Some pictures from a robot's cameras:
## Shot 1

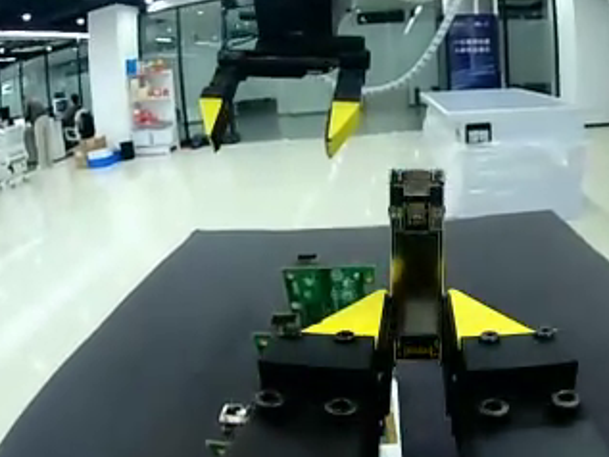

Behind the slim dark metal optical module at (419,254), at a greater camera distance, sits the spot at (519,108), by 1.95 m.
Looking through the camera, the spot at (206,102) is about 0.32 m away.
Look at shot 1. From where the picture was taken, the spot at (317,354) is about 0.09 m away.
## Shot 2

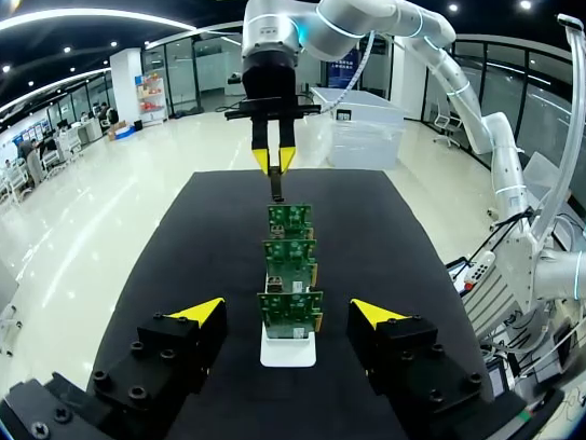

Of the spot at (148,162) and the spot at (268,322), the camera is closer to the spot at (268,322).
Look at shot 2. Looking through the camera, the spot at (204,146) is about 3.26 m away.
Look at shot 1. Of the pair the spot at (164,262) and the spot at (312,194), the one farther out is the spot at (312,194).
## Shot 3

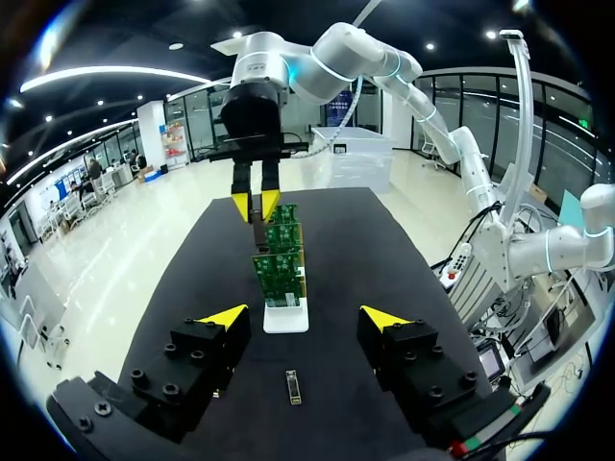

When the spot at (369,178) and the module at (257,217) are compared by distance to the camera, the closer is the module at (257,217).
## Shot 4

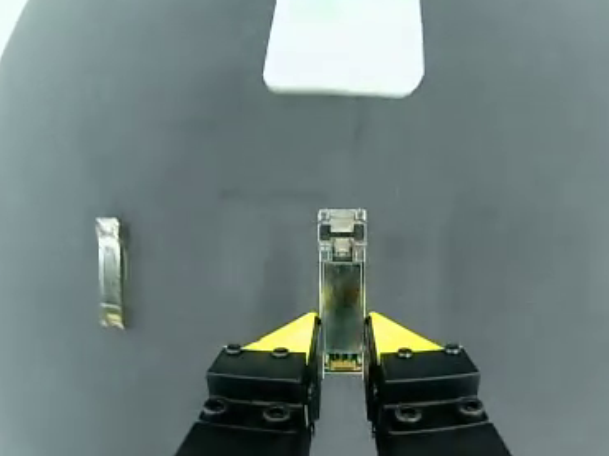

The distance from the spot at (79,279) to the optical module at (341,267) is 0.16 m.
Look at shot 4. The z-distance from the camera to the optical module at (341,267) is 0.12 m.
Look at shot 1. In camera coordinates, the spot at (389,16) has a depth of 4.66 m.
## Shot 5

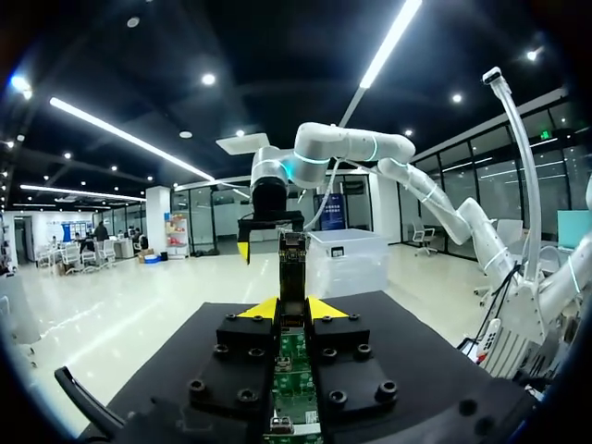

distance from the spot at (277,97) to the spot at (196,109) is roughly 1.20 m
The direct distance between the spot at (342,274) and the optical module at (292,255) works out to 2.32 m.
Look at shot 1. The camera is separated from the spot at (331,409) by 0.08 m.
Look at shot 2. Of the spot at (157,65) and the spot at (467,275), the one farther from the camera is the spot at (157,65).
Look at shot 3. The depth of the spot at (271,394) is 0.23 m.
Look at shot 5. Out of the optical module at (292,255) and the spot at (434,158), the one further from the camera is the spot at (434,158).
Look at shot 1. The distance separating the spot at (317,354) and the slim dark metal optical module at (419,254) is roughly 0.04 m.
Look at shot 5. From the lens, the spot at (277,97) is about 2.28 m away.
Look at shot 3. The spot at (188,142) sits 4.80 m from the camera.
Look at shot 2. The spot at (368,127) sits 2.20 m from the camera.
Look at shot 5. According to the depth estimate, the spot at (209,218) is 5.54 m from the camera.
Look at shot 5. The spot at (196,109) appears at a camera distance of 2.20 m.
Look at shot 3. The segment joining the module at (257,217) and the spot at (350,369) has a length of 0.27 m.
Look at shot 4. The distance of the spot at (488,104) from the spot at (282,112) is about 0.11 m.
